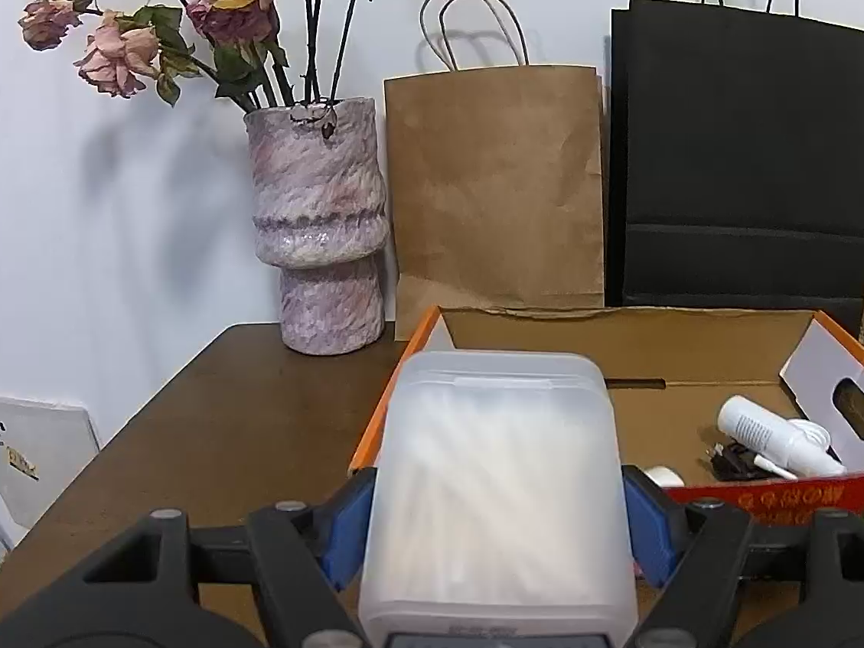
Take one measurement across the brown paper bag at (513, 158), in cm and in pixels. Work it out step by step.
Actual size ≈ 20.9 cm
Endpoints: (388, 164), (600, 154)
Size in pixels = √((600 − 388)² + (164 − 154)²) = 212 px
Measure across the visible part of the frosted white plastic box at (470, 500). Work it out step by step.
Actual size ≈ 5.4 cm
Endpoints: (373, 500), (622, 500)
Size in pixels = 622 − 373 = 249 px
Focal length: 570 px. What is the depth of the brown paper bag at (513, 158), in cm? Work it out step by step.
Distance = focal length × actual size / size in pixels = 570 × 20.9 / 212 = 56.2 cm
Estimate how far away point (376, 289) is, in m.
0.574
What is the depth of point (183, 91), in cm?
56.1
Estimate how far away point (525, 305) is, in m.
0.553
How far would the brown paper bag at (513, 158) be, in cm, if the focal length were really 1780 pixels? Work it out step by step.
Distance = focal length × actual size / size in pixels = 1780 × 20.9 / 212 = 175.5 cm
